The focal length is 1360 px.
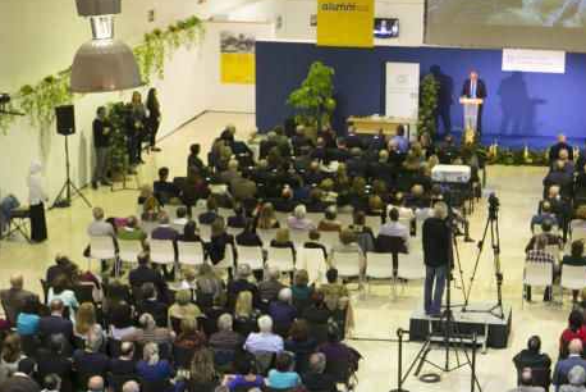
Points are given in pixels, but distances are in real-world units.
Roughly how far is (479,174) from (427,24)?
20.1 feet

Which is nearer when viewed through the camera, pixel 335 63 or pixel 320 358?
pixel 320 358

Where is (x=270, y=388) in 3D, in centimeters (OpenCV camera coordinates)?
(-21, 180, 1272)

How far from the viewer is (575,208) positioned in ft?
66.8

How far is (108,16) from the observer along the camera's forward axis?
346 inches

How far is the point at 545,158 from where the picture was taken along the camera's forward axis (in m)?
26.8

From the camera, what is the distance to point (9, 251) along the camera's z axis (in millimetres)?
20144

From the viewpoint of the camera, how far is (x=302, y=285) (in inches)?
604

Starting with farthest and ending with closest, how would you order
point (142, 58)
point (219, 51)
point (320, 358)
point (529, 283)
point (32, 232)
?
point (219, 51) > point (142, 58) > point (32, 232) > point (529, 283) > point (320, 358)

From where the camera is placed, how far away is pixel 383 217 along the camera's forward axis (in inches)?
732

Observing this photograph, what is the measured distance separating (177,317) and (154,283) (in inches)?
50.3

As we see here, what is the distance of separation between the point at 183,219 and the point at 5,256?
2621 mm

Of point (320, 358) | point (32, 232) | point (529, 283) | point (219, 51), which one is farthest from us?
point (219, 51)

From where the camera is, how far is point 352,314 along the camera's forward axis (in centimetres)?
1632

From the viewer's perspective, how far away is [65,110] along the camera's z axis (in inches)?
871

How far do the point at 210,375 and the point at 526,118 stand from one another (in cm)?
1708

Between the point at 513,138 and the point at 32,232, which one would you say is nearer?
the point at 32,232

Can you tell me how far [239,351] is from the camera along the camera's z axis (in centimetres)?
1391

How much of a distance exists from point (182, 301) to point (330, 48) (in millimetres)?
14838

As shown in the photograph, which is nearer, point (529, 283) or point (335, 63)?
point (529, 283)

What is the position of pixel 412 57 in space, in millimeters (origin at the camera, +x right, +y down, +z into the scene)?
(2526, -2934, 28635)

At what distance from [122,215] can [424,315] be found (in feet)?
24.0

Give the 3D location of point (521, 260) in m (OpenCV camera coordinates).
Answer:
(3.32, 0.94, 19.56)
